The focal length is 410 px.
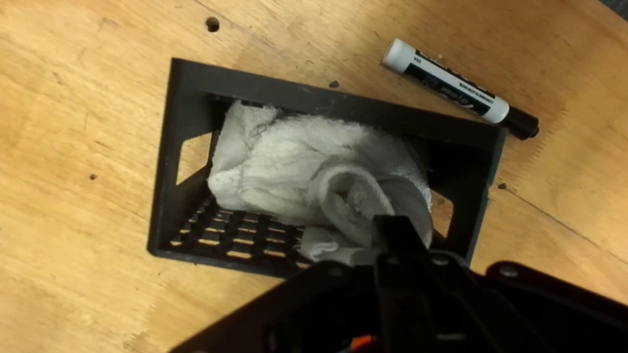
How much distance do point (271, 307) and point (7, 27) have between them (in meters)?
0.284

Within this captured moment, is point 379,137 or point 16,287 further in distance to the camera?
point 16,287

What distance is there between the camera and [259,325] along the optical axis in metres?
0.095

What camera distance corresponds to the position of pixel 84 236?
29.6 centimetres

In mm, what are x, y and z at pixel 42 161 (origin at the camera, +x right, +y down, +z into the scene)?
(-187, -10, 287)

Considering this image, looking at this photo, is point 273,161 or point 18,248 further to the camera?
point 18,248

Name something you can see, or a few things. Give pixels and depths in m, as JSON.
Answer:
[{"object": "black holder", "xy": [304, 96], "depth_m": 0.158}, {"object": "white towel", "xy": [293, 161], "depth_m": 0.202}]

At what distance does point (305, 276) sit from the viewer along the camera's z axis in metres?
0.117

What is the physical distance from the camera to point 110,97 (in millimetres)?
282

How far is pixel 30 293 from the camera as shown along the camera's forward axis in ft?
0.988

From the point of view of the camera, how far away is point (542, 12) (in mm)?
288

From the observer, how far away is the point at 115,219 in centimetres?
29.6

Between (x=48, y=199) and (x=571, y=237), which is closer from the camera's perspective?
(x=48, y=199)

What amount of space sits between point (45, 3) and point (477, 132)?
0.908ft

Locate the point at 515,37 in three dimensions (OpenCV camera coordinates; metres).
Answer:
(0.140, -0.097, 0.290)

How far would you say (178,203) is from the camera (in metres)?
0.188

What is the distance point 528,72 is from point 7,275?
0.400 meters
